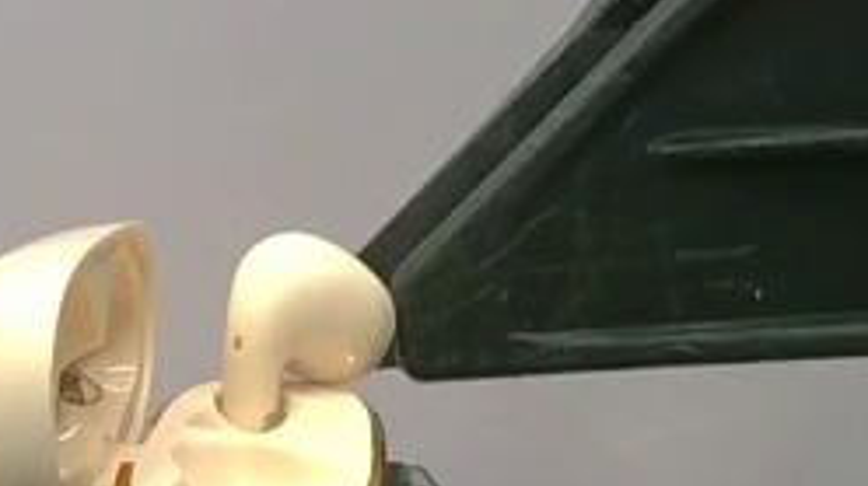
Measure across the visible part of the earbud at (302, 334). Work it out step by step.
Physical size ~ 1.7 cm
Opposite edges: (229, 327), (386, 344)
Apparent size = sqrt((386 - 229)**2 + (344 - 327)**2) = 158 px
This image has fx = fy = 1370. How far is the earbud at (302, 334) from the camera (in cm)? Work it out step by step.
Distance = focal length * physical size / apparent size = 1370 * 1.7 / 158 = 14.7 cm
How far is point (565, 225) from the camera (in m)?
0.152
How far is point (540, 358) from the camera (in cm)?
15.1
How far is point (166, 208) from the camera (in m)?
0.794
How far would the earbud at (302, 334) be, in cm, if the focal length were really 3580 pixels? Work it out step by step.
Distance = focal length * physical size / apparent size = 3580 * 1.7 / 158 = 38.5 cm
